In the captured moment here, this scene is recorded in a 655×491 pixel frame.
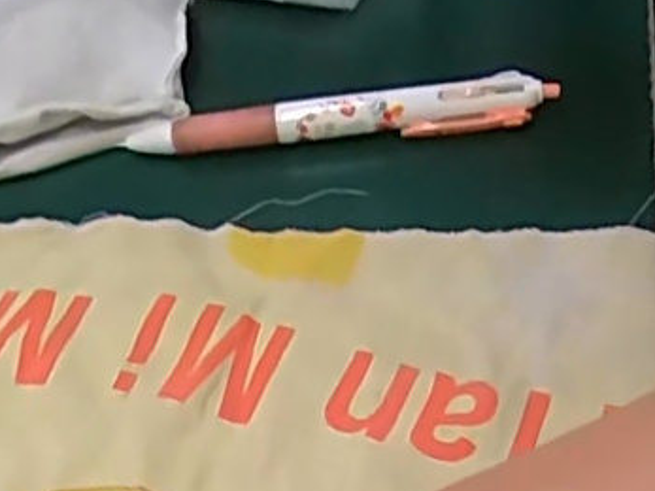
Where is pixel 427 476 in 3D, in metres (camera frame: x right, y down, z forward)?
(0.025, 0.057, 0.261)

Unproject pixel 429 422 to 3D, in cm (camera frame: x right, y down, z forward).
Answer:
(2.6, 4.5, 27.4)

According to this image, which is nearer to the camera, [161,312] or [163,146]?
[161,312]

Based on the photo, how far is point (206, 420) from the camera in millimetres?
285

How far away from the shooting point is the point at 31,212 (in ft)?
1.157

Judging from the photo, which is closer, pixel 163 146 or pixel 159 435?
pixel 159 435

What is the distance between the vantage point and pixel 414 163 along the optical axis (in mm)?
353

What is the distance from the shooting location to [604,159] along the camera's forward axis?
349mm

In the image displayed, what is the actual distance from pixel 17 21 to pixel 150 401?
17.9 centimetres

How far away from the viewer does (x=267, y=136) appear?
0.361m

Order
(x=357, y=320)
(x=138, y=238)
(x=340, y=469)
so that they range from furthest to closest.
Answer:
(x=138, y=238) → (x=357, y=320) → (x=340, y=469)

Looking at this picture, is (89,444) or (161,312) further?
(161,312)

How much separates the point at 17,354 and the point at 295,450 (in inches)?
3.51

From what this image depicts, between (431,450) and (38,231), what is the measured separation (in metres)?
0.150

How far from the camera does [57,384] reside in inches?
11.83

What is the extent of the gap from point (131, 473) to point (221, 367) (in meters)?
0.038

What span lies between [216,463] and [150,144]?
0.428 feet

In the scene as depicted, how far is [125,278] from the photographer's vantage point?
32.4cm

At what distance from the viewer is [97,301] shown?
1.054 ft

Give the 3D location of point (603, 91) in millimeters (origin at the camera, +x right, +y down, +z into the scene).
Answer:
(97, -54, 369)

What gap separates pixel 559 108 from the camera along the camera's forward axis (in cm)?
35.4

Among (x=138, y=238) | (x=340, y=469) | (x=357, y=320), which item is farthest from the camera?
(x=138, y=238)

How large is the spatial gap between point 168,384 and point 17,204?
10.0 centimetres
